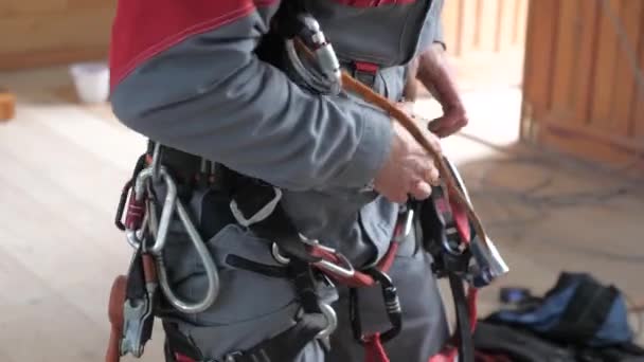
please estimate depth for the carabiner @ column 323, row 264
2.34 m.
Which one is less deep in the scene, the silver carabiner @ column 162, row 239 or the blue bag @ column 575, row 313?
The silver carabiner.
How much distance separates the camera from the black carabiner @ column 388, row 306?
2.43 m.
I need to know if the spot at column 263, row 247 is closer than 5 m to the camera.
Yes.
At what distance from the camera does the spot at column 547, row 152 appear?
4.81 m.
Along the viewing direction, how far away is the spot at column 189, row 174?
2.34 m.
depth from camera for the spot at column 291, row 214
2.35 m.
